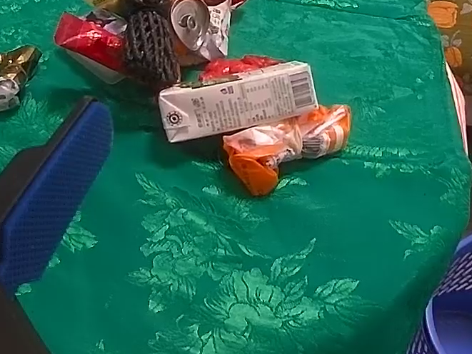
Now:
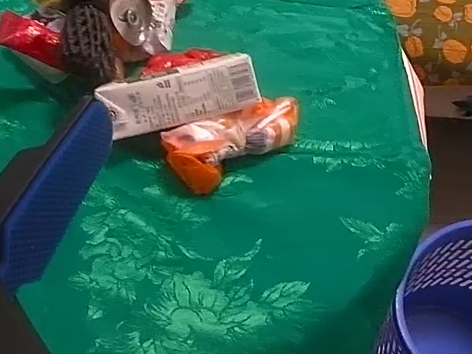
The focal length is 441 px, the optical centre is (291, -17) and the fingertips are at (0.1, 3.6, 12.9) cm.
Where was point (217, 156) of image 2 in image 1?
[276, 160]
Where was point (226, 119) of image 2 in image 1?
[285, 124]
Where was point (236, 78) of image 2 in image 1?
[296, 86]
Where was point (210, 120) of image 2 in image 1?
[269, 125]
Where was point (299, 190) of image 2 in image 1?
[350, 193]
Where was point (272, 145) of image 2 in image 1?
[326, 150]
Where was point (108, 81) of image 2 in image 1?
[170, 86]
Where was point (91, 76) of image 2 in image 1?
[154, 80]
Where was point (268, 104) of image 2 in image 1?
[324, 111]
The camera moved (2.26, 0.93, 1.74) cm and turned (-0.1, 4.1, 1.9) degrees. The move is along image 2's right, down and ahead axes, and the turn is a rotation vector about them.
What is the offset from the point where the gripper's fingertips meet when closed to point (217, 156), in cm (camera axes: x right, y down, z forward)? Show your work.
Same point in image 1: (276, 160)
Lens distortion: too large to triangulate
Estimated depth: about 28.0 cm
Right of the camera: about -5.1 cm
Down from the camera: about 11.8 cm
From the fingertips = (right, down, depth) - fingertips = (-5.1, 11.8, 28.0) - (0.1, 3.6, 12.9) = (-5.2, 8.2, 15.1) cm
Would the fingertips close on that exact spot? no
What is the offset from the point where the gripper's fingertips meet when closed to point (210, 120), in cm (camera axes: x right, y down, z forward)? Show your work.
Same point in image 1: (269, 125)
Lens distortion: too large to triangulate
Estimated depth: about 29.9 cm
Right of the camera: about -5.8 cm
Down from the camera: about 9.8 cm
From the fingertips = (right, down, depth) - fingertips = (-5.8, 9.8, 29.9) - (0.1, 3.6, 12.9) = (-5.9, 6.2, 17.0) cm
Would the fingertips close on that exact spot? no
